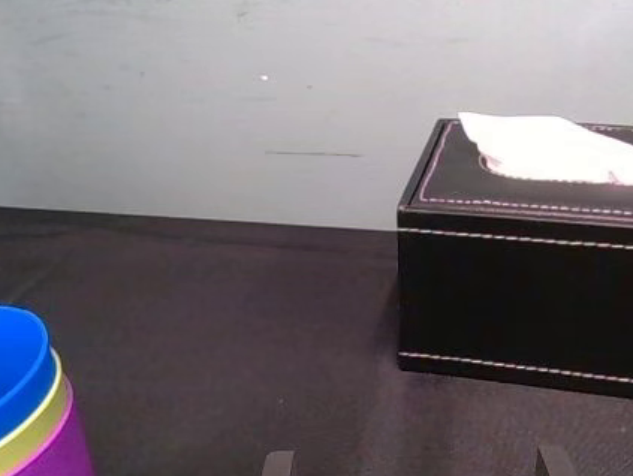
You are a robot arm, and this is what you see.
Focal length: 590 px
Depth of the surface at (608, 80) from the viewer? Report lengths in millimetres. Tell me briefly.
Approximately 570 mm.

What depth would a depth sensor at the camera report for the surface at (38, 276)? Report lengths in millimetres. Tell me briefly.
It's roughly 428 mm from the lens.

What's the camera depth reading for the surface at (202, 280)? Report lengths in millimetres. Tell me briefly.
Its depth is about 402 mm.

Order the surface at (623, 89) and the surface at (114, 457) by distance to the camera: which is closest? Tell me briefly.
I'd say the surface at (114, 457).

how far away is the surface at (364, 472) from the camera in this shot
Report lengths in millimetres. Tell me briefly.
Its depth is about 251 mm.

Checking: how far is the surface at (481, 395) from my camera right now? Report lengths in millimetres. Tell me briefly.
283 mm or so.

